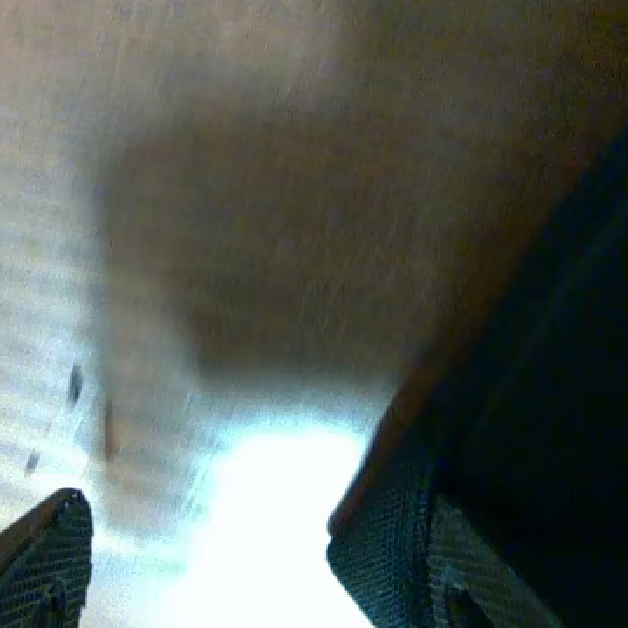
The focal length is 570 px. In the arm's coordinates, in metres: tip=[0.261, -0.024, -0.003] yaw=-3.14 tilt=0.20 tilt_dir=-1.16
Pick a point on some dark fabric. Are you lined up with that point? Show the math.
Dark fabric: at (616, 463)
Where the gripper would land: (245, 484)
Gap right in the picture ≈ 0.062 m
Gap up in the picture ≈ 0.011 m
Picture right, in the arm's axes = (cos(yaw), sin(yaw)) = (cos(-3.14), sin(-3.14)) = (-1.000, -0.002)
Picture up, in the arm's axes = (-sin(yaw), cos(yaw)) = (0.002, -1.000)
Move = gap right · picture right + gap up · picture up = 0.062 · (-1.000, -0.002) + 0.011 · (0.002, -1.000) = (-0.062, -0.011) m
Target = tip + move = (0.261, -0.024) + (-0.062, -0.011) = (0.199, -0.035) m
Distance to move = √((-0.062)² + (-0.011)²) = 0.063 m
Lined up (within 0.02 m)? 0.063 ≥ 0.02, so no
